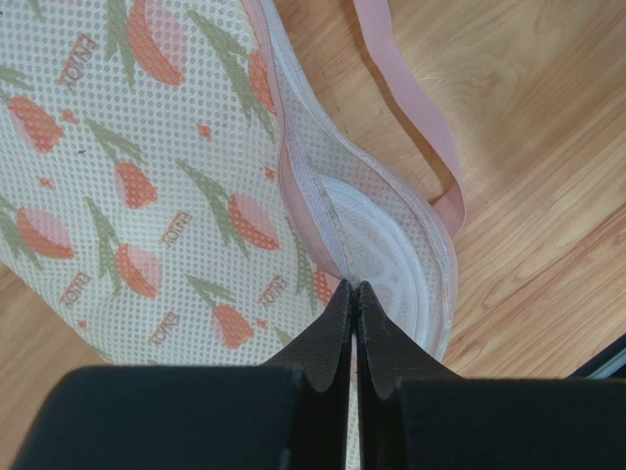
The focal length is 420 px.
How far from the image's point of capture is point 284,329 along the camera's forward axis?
212 mm

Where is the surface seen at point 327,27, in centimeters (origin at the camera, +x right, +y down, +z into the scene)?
(0.8, -10.2, 20.9)

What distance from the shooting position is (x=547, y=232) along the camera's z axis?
225 millimetres

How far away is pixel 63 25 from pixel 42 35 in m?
0.010

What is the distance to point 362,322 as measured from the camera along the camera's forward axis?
10.2 centimetres

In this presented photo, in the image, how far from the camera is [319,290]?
203 mm

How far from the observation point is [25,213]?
21.6 cm

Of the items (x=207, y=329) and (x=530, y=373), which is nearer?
(x=207, y=329)

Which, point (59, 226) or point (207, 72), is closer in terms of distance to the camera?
point (207, 72)

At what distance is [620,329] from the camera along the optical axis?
0.776ft

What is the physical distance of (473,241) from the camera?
229mm

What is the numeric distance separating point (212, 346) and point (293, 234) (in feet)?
0.243

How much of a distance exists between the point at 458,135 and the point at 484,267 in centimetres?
7.6

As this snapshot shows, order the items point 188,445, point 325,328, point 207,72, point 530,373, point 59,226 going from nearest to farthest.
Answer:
point 188,445
point 325,328
point 207,72
point 59,226
point 530,373

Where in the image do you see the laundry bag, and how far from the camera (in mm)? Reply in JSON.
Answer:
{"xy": [130, 177], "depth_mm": 207}

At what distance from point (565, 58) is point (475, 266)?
0.118m

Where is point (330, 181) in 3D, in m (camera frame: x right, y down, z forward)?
(0.009, -0.025, 0.199)

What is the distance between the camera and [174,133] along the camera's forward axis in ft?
0.654
